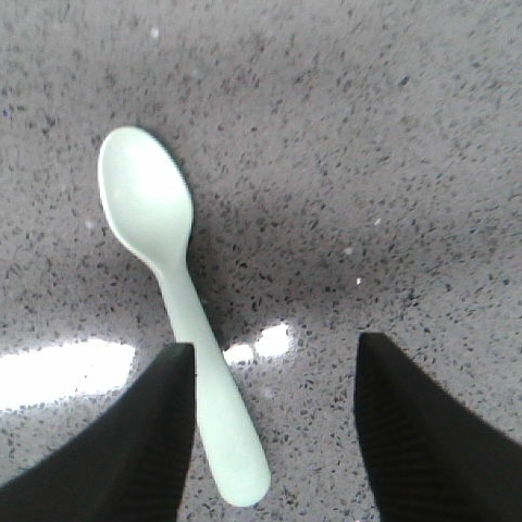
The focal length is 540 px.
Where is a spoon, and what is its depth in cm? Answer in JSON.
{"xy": [145, 193], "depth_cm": 21.6}
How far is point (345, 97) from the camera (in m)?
0.239
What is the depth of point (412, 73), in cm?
24.4
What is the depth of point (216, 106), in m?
0.231
